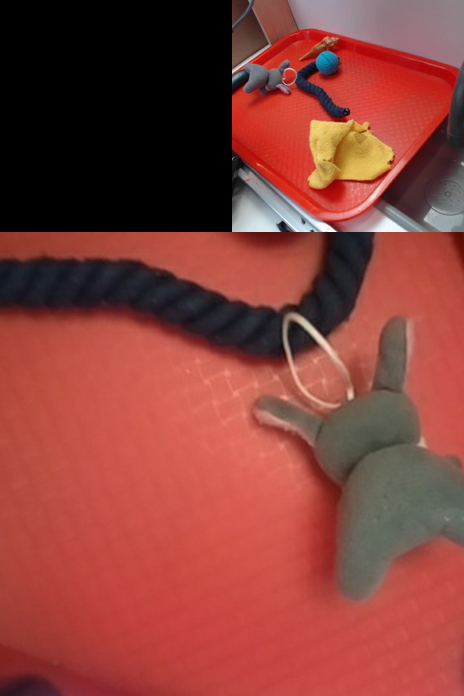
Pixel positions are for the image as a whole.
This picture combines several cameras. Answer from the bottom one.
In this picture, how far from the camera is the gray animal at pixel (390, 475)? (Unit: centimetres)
Maybe 16.1cm.

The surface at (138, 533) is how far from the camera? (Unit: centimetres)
Depth: 20.3cm.

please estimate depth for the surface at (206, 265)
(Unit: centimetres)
Roughly 20.7cm.

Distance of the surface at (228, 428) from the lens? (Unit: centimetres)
The surface at (228, 428) sits about 20.3cm away.

